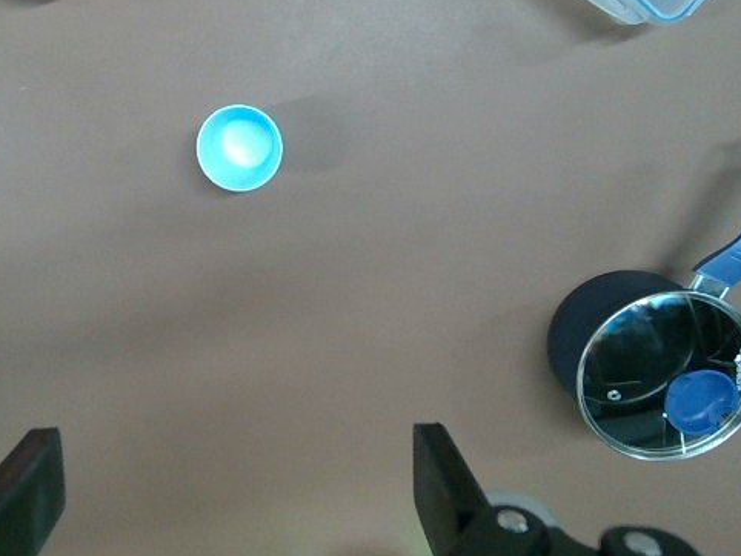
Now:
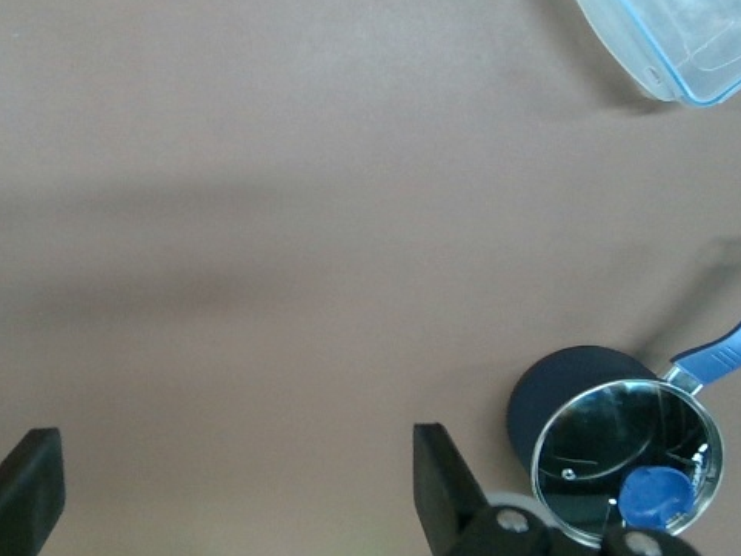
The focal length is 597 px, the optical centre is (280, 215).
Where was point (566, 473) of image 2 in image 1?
[612, 395]
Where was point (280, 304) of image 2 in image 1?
[312, 288]
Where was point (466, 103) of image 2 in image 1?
[448, 65]
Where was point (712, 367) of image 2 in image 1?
[734, 268]
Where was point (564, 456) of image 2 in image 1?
[608, 381]
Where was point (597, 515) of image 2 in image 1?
[654, 431]
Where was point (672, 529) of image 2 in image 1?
[725, 429]
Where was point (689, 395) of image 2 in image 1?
[717, 299]
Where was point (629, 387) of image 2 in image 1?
[656, 302]
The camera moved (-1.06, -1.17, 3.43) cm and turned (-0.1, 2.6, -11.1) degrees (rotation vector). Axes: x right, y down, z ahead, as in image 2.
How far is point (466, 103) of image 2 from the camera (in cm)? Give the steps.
In image 1: (448, 65)
Lens distortion: small
Corrected for the turn = (448, 65) rotated by (0.1, -2.6, 11.1) degrees = (445, 98)
Disparity in x = 445 - 466 = -21 px
Pixels from centre = 445 - 280 = 165 px
Depth = (focal length · move right - pixels from centre · move ahead) / disparity = (597 · (-1.06) - 165 · 3.43) / (-21) = (-632.82 - 565.95) / (-21) = -1198.77 / (-21) = 57.1 cm
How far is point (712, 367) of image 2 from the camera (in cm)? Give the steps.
In image 1: (734, 268)
Lens distortion: small
Corrected for the turn = (734, 268) rotated by (0.1, -2.6, 11.1) degrees = (675, 346)
Disparity in x = 675 - 712 = -37 px
Pixels from centre = 675 - 280 = 395 px
Depth = (focal length · move right - pixels from centre · move ahead) / disparity = (597 · (-1.06) - 395 · 3.43) / (-37) = (-632.82 - 1354.85) / (-37) = -1987.67 / (-37) = 53.7 cm
